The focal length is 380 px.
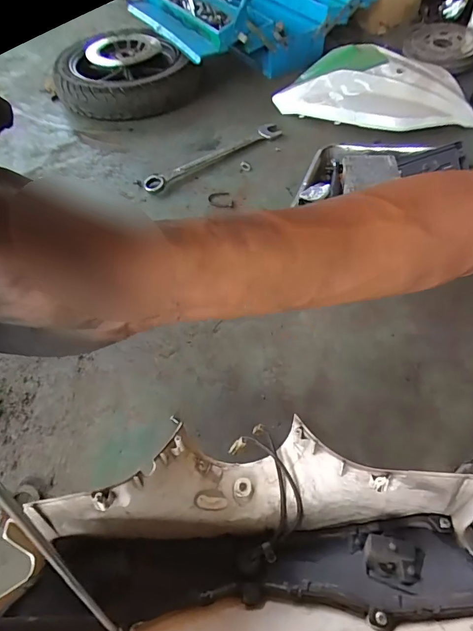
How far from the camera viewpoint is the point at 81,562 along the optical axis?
14.28 inches

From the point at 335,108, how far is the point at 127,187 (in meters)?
0.586

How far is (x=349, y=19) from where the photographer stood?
4.488 ft

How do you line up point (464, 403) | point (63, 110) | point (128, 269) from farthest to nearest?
point (63, 110) → point (464, 403) → point (128, 269)

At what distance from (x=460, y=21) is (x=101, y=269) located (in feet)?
5.341

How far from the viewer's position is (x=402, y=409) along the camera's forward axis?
577mm

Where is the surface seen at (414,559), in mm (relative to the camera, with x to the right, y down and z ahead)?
(158, 216, 339)

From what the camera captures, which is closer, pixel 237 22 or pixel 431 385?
pixel 431 385

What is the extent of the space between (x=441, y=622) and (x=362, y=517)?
0.357 ft

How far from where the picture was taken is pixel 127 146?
3.533 ft

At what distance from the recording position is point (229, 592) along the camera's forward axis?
0.411 m

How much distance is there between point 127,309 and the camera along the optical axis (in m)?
0.158

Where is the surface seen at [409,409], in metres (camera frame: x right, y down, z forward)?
(0.260, 0.142, 0.576)

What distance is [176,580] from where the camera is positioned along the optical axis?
39.7 cm

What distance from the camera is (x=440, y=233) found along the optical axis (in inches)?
9.25

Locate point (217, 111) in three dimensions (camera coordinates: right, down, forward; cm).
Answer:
(-5.3, -56.9, 107.1)

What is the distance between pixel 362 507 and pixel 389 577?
0.207 ft

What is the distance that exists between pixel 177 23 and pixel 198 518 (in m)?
1.494

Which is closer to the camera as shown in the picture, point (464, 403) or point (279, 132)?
point (464, 403)

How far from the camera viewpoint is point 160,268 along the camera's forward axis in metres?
0.152

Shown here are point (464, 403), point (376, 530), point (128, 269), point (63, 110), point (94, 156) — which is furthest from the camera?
point (63, 110)

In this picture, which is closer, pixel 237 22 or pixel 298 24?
pixel 237 22
